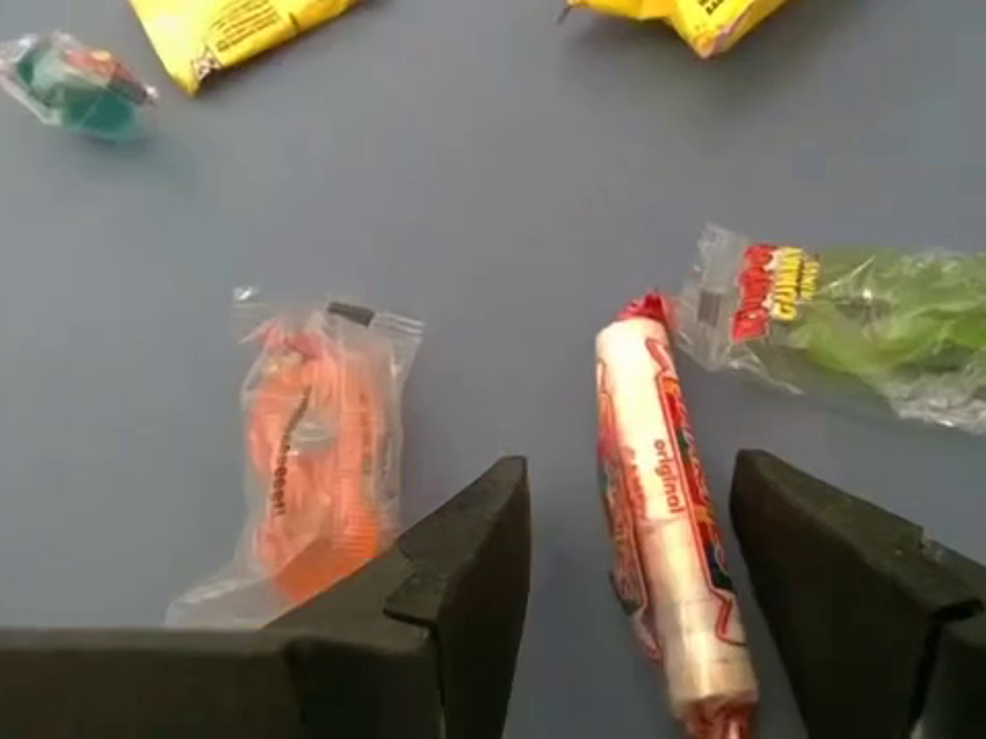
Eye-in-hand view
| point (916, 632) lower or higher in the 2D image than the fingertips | Lower. |
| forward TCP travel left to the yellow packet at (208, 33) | 12.2 centimetres. |
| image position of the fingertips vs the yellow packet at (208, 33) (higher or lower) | Lower. |
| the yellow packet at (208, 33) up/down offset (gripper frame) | Up by 8.4 centimetres. |
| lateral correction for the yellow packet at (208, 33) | Left by 11.8 centimetres. |
